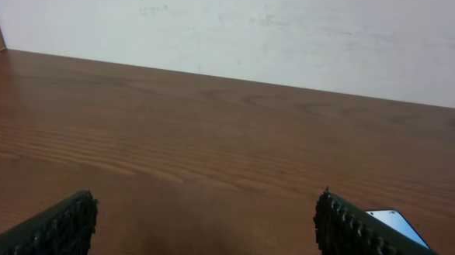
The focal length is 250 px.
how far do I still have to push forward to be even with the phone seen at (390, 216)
Approximately 5.6 inches
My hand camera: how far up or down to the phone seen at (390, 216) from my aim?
6.5 inches down
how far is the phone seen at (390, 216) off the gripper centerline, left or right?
8.5 inches right
